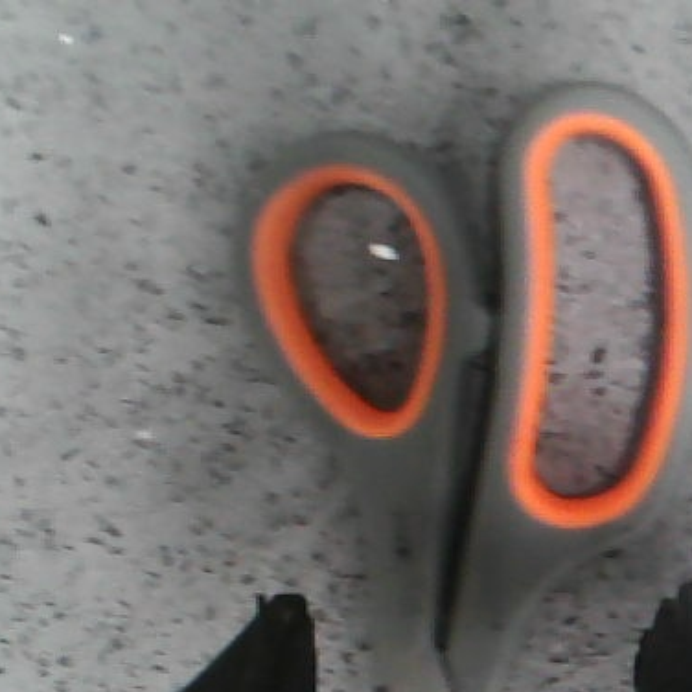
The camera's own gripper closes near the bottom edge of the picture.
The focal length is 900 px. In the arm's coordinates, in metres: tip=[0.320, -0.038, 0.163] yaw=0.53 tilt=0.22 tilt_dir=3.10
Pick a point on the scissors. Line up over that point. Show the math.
Scissors: at (470, 532)
Spot straight below the gripper: (513, 557)
Error right in the picture ≈ -0.008 m
Error up in the picture ≈ 0.002 m
Picture right, in the arm's axes = (cos(yaw), sin(yaw)) = (cos(0.53), sin(0.53)) = (0.863, 0.506)
Picture up, in the arm's axes = (-sin(yaw), cos(yaw)) = (-0.506, 0.863)
Move = error right × picture right + error up × picture up = -0.008 × (0.863, 0.506) + 0.002 × (-0.506, 0.863) = (-0.008, -0.002) m
Target = tip + move = (0.320, -0.038) + (-0.008, -0.002) = (0.312, -0.040) m
Length of the move = √((-0.008)² + (-0.002)²) = 0.008 m
Lined up already (within 0.02 m)? 0.008 < 0.02, so yes
